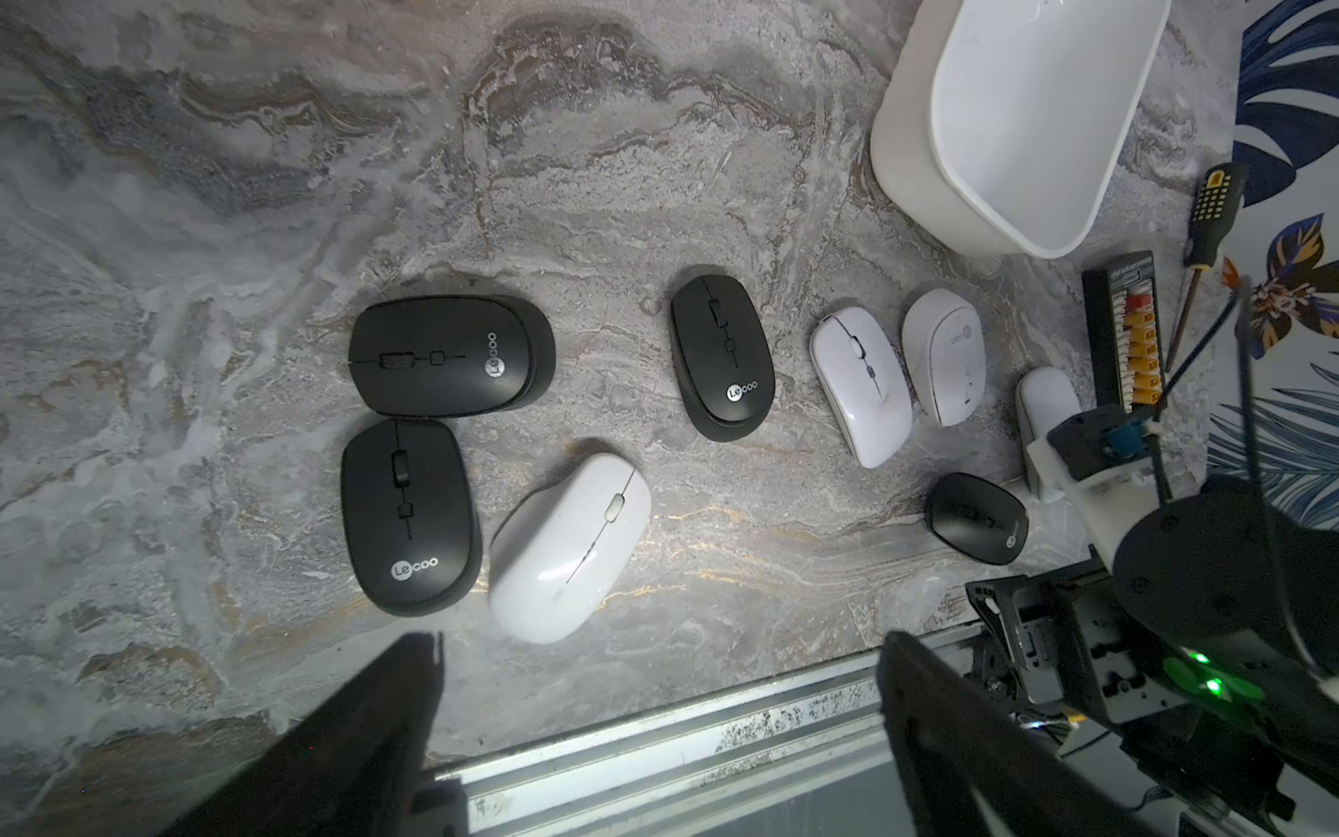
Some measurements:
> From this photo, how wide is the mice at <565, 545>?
68 mm
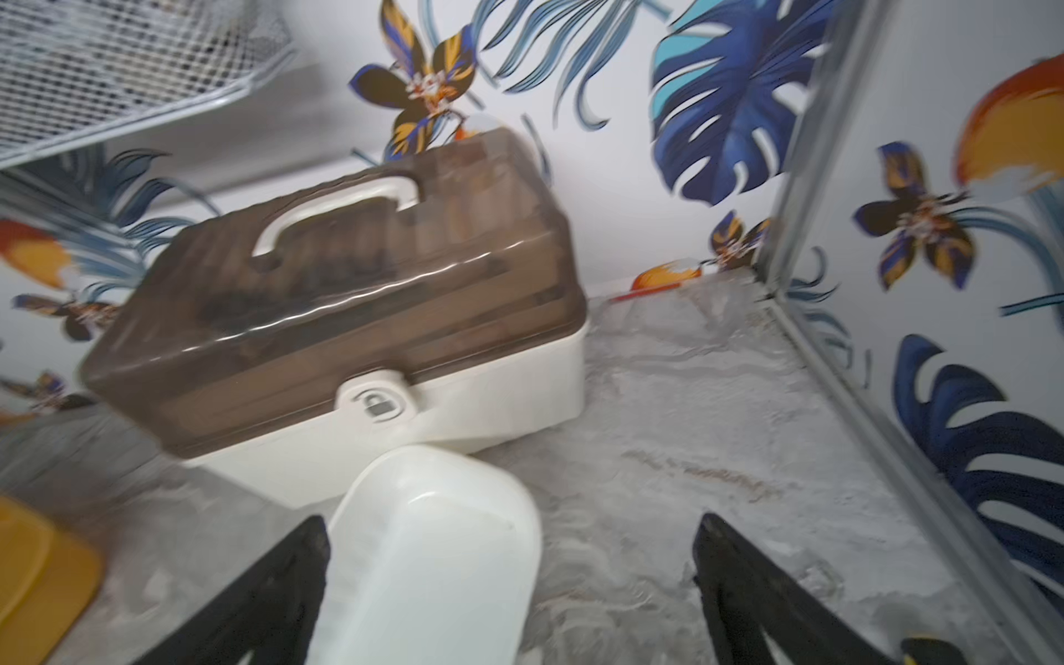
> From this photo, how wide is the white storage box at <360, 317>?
296 mm
